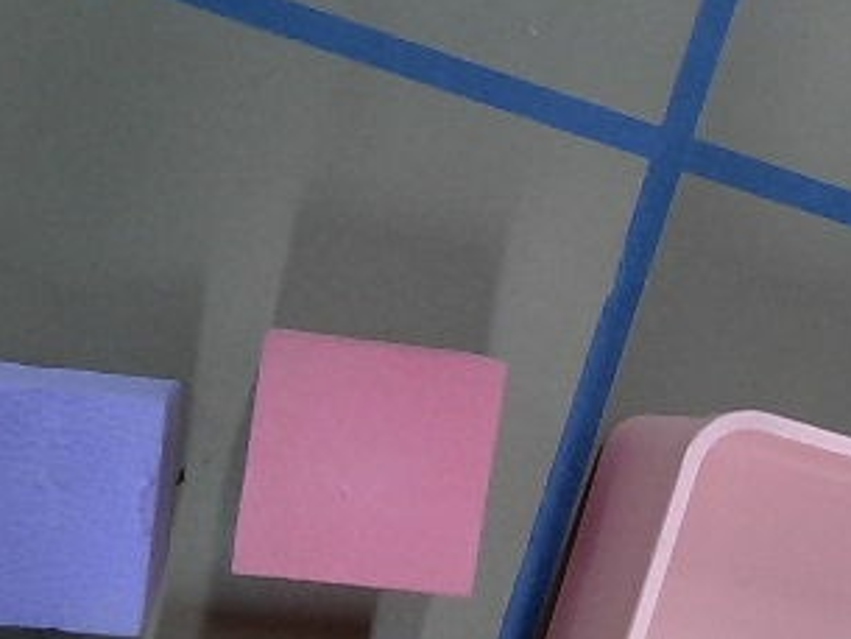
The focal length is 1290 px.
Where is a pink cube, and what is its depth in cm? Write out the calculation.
Position in the image: (369, 433)
Opposite edges: (353, 585), (386, 345)
Apparent size = sqrt((386 - 353)^2 + (585 - 345)^2) = 242 px
Actual size: about 6.0 cm
Depth = focal length * actual size / apparent size = 1290 * 6.0 / 242 = 32.0 cm
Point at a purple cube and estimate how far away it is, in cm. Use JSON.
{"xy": [40, 472], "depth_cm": 30.4}
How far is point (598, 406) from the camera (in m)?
0.383
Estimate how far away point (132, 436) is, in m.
0.307
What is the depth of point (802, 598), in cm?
39.5
